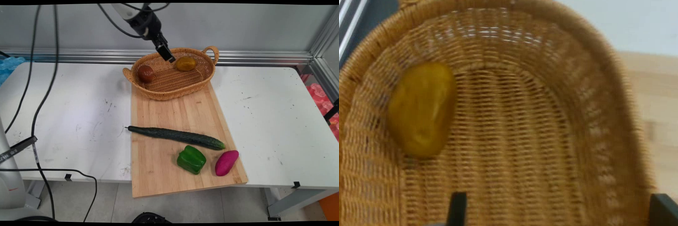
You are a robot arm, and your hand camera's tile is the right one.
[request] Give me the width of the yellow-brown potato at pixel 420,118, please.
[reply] Approx. 0.06 metres.
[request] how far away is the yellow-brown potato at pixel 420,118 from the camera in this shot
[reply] Approx. 0.36 metres.
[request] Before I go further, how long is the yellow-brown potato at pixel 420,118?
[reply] Approx. 0.09 metres.
